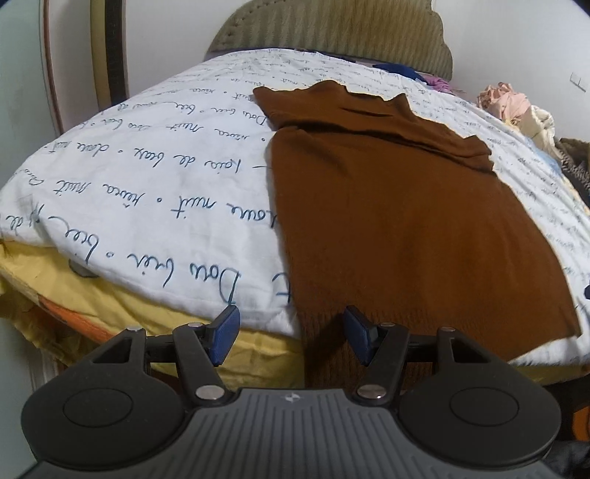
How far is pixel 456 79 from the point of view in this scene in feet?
5.988

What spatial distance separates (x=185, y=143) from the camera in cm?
26.6

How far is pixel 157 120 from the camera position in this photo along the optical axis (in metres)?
0.298

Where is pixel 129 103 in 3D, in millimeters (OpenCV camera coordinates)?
(-246, -213, 326)

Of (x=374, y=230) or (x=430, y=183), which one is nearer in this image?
(x=374, y=230)

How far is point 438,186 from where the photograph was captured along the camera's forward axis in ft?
0.975

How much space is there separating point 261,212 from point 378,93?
1.788 ft

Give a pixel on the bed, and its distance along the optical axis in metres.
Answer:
(155,206), 0.198 metres

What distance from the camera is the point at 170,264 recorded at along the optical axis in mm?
166

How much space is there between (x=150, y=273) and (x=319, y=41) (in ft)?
4.934

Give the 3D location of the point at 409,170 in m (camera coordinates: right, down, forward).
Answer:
(0.142, -0.092, 0.311)

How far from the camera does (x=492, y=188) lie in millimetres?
333

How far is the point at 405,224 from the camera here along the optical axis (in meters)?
0.229

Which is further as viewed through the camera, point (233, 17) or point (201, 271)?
point (233, 17)

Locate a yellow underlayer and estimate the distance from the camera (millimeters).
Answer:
(122, 306), 156 millimeters

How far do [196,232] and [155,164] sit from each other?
0.102 meters

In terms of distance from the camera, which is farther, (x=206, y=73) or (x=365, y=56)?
(x=365, y=56)

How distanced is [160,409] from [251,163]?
0.243 meters

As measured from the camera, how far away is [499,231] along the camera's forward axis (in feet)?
0.824

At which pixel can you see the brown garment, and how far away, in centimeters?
(405, 228), 22.4 centimeters

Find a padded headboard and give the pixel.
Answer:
(332, 29)
